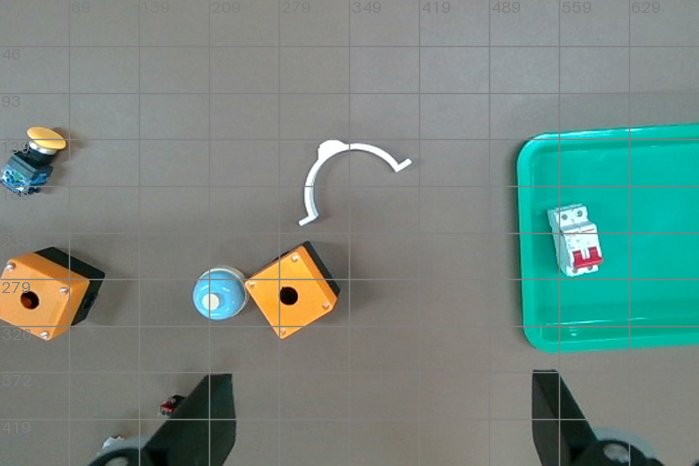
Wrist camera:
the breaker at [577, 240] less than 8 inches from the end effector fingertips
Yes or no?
no

